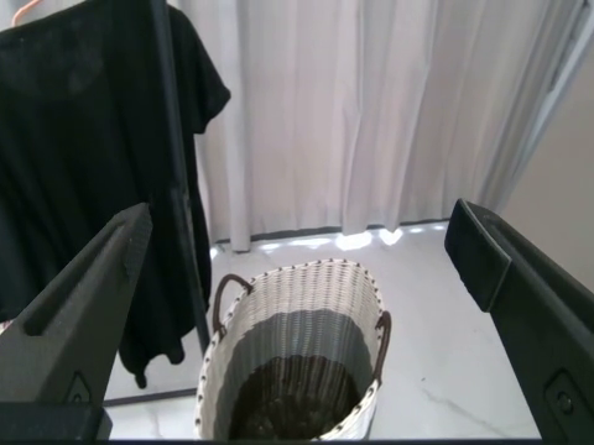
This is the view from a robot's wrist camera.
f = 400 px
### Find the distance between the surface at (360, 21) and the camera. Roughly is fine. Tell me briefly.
Around 1.3 m.

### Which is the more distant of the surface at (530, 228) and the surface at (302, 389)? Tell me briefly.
The surface at (530, 228) is the more distant one.

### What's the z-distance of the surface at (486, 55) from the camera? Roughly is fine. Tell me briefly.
1.5 m from the camera.

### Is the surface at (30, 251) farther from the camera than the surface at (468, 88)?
No.

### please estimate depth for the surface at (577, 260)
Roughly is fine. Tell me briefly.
The surface at (577, 260) sits about 1.2 m away.

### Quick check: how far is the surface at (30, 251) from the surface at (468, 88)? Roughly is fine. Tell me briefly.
1.6 m

